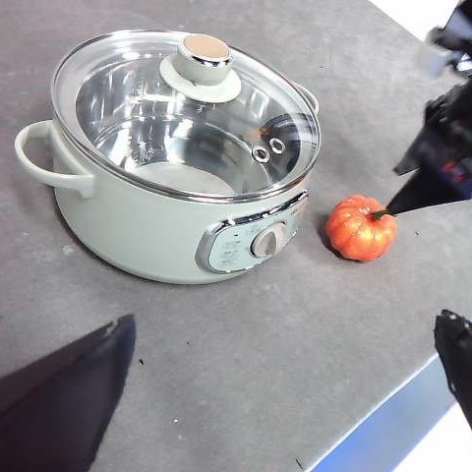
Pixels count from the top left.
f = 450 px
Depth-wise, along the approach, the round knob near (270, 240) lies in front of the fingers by 25.7 centimeters.
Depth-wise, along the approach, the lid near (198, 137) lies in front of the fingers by 40.8 centimeters.
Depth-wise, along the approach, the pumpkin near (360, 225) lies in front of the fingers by 36.5 centimeters.
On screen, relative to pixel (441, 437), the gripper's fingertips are higher.
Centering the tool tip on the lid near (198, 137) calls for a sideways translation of 10.3 centimeters to the left.
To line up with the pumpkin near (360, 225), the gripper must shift right.
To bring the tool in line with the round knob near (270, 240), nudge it left.
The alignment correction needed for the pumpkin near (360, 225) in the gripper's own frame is 8.3 centimeters to the right and 9.4 centimeters down.
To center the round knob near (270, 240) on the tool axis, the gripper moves 1.5 centimeters to the left and 7.1 centimeters down.
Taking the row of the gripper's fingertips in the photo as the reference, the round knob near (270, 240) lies above it.
